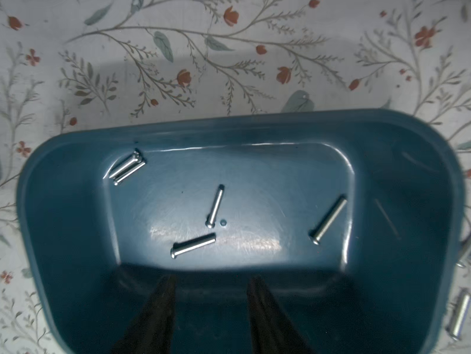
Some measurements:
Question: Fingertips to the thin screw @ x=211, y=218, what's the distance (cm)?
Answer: 8.2 cm

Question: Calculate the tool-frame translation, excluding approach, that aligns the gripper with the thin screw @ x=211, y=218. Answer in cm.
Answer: left by 0.3 cm, then down by 2.4 cm

